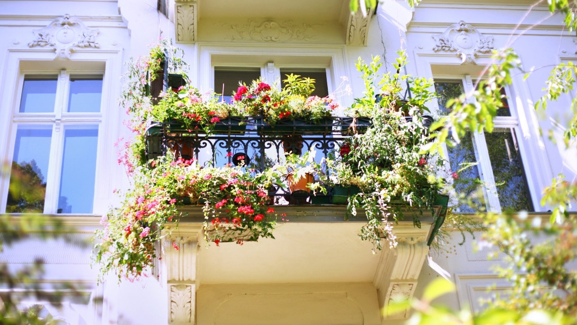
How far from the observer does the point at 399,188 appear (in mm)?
5559

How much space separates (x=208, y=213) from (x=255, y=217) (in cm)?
37

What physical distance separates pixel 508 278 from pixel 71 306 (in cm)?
422

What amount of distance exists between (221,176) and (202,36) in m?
2.90

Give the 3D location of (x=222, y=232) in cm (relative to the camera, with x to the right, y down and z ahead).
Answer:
(-53, 56, 555)

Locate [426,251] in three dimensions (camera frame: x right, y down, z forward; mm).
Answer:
(1164, 744, 5798)

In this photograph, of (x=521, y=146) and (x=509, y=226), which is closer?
(x=509, y=226)

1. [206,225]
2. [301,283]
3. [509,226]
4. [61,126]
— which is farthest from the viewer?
[61,126]

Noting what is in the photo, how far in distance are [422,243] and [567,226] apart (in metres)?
2.79

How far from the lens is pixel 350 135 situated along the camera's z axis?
20.1 ft

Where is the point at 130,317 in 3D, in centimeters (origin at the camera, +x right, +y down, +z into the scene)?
(-139, 136, 609)

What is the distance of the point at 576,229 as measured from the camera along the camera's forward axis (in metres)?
2.93

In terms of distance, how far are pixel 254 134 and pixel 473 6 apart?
4022 millimetres

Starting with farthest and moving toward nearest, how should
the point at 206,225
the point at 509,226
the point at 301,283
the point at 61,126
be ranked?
the point at 61,126 → the point at 301,283 → the point at 206,225 → the point at 509,226

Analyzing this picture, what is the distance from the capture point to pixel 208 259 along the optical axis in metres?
5.96

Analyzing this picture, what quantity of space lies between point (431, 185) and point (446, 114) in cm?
174

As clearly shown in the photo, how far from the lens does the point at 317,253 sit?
6.05 meters

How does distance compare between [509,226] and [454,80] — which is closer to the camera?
[509,226]

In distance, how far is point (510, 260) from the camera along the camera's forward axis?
332 centimetres

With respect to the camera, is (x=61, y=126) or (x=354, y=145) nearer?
(x=354, y=145)

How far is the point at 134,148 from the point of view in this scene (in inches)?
249

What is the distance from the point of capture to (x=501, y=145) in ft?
25.4

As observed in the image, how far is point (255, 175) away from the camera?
226 inches
